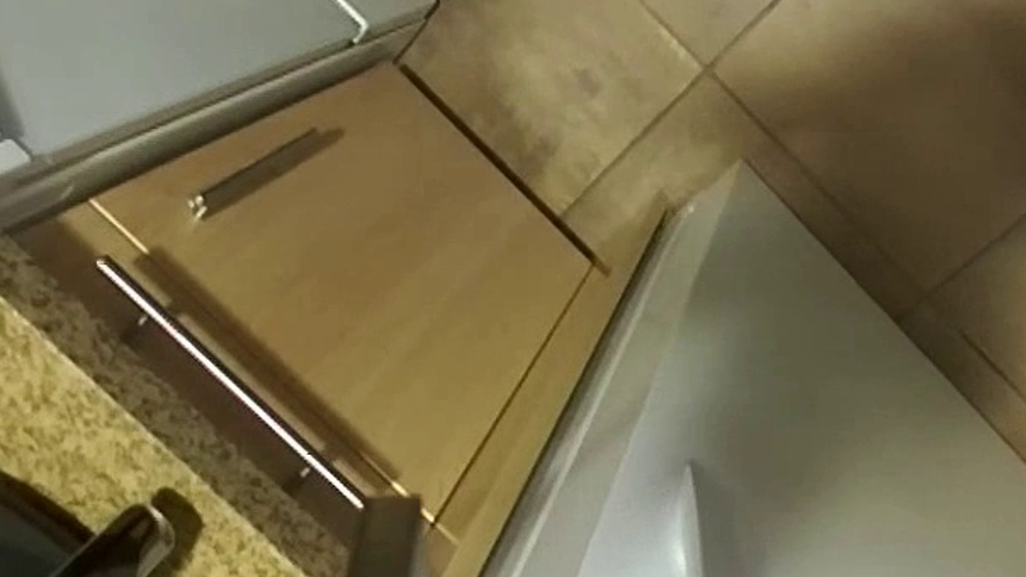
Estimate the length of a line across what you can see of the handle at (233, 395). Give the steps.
True span ~ 20.0 cm
Endpoints: (93, 263), (343, 498)
Span in the image = sqrt((343 - 93)**2 + (498 - 263)**2) = 343 px
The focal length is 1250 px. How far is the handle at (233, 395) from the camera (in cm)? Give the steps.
Depth = focal length * true span / span in the image = 1250 * 20.0 / 343 = 72.9 cm
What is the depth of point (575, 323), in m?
1.149
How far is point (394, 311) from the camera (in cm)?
97.9
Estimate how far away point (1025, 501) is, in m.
1.211
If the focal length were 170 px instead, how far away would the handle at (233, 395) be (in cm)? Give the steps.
Depth = focal length * true span / span in the image = 170 * 20.0 / 343 = 9.9 cm
